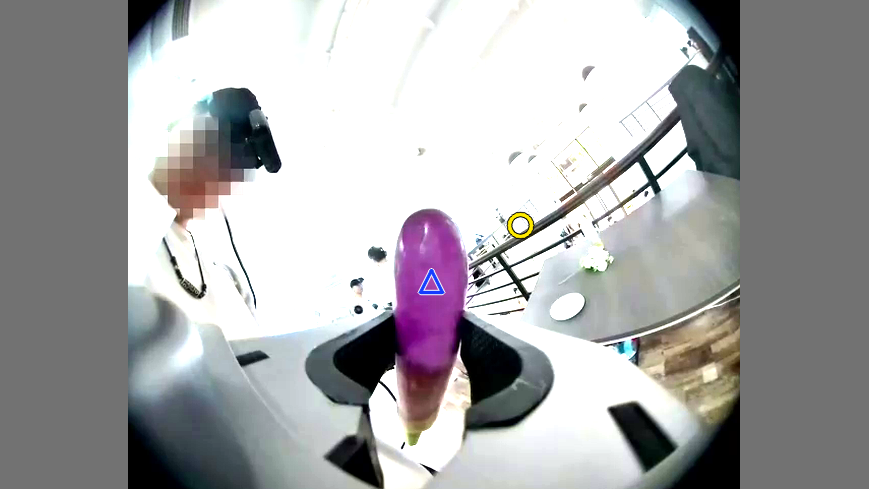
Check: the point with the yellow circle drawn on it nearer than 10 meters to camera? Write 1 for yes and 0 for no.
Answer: 1
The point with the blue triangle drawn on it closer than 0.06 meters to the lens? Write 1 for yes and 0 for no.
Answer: 0
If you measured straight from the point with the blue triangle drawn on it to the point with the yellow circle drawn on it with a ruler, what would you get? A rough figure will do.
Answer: 6.2 meters
